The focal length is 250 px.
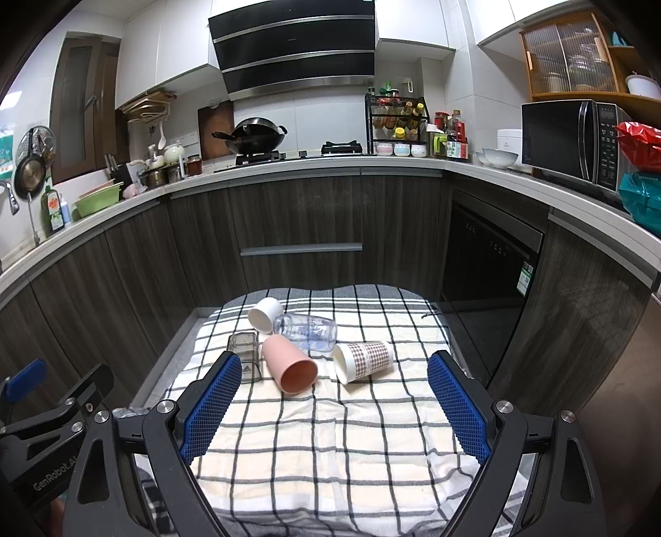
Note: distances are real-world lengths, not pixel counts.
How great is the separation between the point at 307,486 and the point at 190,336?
1293 mm

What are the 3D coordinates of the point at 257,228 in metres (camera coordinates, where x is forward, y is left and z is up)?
(1.138, 0.356, 0.260)

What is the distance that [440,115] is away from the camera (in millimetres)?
1112

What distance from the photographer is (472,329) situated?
2.854ft

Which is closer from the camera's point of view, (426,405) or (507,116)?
(426,405)

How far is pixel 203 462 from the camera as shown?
0.283 m

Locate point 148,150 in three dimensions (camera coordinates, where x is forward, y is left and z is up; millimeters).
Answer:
(1275, 1327, 951)

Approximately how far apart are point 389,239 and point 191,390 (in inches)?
44.64

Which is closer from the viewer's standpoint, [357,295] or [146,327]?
[357,295]

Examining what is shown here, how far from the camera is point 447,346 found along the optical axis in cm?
49.3

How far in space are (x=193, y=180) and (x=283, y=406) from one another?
108.2cm

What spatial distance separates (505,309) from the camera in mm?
639

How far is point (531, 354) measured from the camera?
495mm

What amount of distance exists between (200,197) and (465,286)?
125.4cm

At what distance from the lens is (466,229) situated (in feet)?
2.894

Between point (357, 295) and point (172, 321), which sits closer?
point (357, 295)

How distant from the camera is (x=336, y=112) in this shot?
4.339 feet

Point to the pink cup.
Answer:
(289,368)
